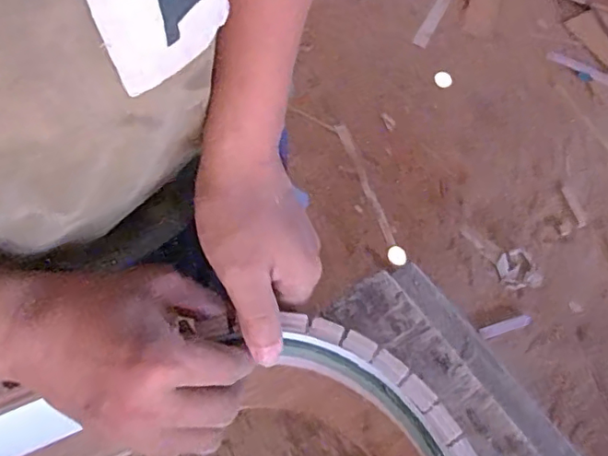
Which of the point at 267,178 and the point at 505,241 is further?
the point at 505,241

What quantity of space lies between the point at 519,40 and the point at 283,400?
4.964ft

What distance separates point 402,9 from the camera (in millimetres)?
1674

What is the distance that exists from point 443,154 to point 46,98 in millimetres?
1351

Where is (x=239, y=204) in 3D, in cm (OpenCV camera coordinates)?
(-3.5, -1.4, 31.3)

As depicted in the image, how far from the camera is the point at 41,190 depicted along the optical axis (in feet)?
0.85

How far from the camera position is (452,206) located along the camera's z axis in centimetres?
140.6

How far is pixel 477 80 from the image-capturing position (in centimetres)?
156.2

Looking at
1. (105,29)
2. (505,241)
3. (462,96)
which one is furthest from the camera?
(462,96)

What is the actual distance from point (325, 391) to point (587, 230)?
3.747 feet

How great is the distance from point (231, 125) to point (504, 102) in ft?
4.51

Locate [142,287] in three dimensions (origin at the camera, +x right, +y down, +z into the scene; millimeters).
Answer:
(-89, 33, 315)

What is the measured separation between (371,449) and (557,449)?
145 millimetres

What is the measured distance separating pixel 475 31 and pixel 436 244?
726 millimetres

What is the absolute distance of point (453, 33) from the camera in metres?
1.65

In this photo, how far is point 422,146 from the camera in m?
1.50

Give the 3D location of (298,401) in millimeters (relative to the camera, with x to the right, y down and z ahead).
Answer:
(-2, 132, 420)

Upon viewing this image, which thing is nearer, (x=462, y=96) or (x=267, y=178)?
(x=267, y=178)

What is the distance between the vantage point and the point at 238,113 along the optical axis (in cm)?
31.4

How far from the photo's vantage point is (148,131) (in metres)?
0.28

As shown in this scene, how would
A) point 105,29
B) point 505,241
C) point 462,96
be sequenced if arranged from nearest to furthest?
point 105,29
point 505,241
point 462,96

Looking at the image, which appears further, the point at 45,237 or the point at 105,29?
the point at 45,237

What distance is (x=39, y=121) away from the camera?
221 mm
